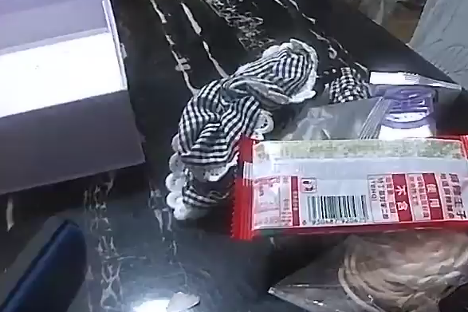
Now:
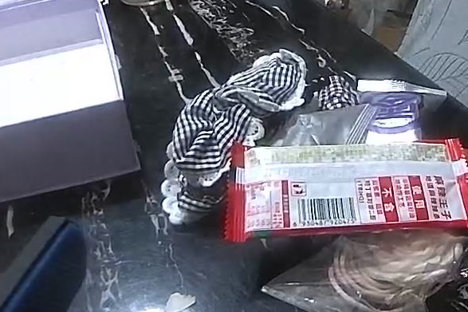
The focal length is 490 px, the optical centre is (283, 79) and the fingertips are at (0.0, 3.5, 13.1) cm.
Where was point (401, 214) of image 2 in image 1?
[415, 213]
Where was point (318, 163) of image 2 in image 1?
[329, 159]
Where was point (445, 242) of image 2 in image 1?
[459, 243]
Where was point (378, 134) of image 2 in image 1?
[391, 129]
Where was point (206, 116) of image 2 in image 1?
[213, 107]
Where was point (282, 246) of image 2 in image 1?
[291, 245]
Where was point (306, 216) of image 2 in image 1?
[316, 214]
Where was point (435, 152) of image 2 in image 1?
[450, 149]
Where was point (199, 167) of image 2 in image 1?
[205, 162]
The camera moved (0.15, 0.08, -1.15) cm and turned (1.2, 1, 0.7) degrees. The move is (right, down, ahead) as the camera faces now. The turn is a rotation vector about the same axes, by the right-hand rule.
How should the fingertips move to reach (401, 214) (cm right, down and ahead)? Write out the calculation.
Same point in image 1: (415, 213)
Lens distortion: too large to triangulate
Depth ~ 24.5 cm
Right of the camera ~ 6.2 cm
Down from the camera ~ 7.1 cm
From the fingertips = (right, down, depth) - fingertips = (6.2, 7.1, 24.5) - (0.0, 3.5, 13.1) = (6.2, 3.6, 11.4) cm
Between the fingers? no
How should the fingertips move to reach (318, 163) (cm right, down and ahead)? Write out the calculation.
Same point in image 1: (329, 159)
Lens distortion: small
Without the rotation = (329, 159) rotated by (-1.2, -1, -0.7) degrees = (322, 169)
Shift in y = 169 - 163 = 6 px, too small to triangulate
Depth ~ 26.4 cm
Right of the camera = (x - centre x) * depth / focal length = (318 - 283) * 26.4 / 490 = 1.9 cm
Down from the camera = (y - centre y) * depth / focal length = (163 - 79) * 26.4 / 490 = 4.5 cm
From the fingertips = (right, down, depth) - fingertips = (1.9, 4.5, 26.4) - (0.0, 3.5, 13.1) = (1.9, 1.0, 13.3) cm
Between the fingers? no
